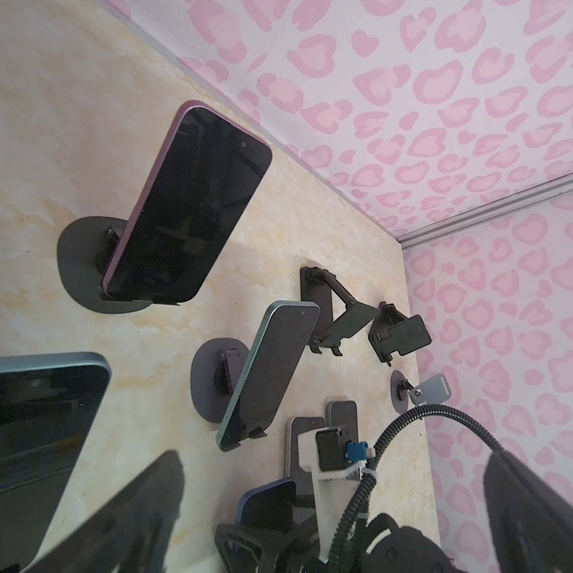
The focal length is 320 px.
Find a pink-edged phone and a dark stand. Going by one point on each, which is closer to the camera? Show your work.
Pink-edged phone: pixel (210, 165), depth ≈ 21.3 cm
Dark stand: pixel (398, 333), depth ≈ 61.3 cm
Compare the depths: 21.3 < 61.3
Answer: pink-edged phone
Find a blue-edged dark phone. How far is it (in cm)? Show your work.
Location: (290, 319)
Opposite edges: (237, 445), (297, 302)
Span in the image = √((297 - 237)² + (445 - 302)²) = 155 px
Physical span ≈ 15.1 cm
Depth = focal length × physical span / span in the image = 320 × 15.1 / 155 = 31.2 cm
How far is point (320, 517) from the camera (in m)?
0.264
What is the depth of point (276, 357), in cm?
30.5
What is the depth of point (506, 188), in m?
0.745
